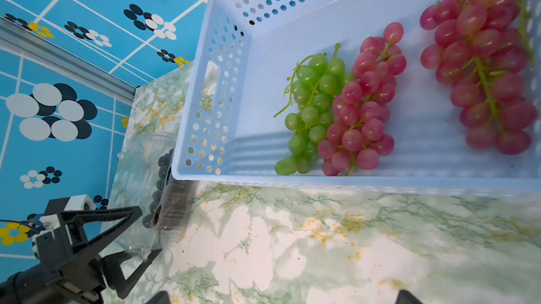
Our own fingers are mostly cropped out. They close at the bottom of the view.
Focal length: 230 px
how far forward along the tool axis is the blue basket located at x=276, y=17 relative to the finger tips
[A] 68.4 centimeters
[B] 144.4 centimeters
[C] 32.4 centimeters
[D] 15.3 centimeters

[C]

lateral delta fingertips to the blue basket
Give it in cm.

left 0.4 centimeters

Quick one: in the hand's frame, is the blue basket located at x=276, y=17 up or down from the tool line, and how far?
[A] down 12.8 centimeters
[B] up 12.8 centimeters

[B]

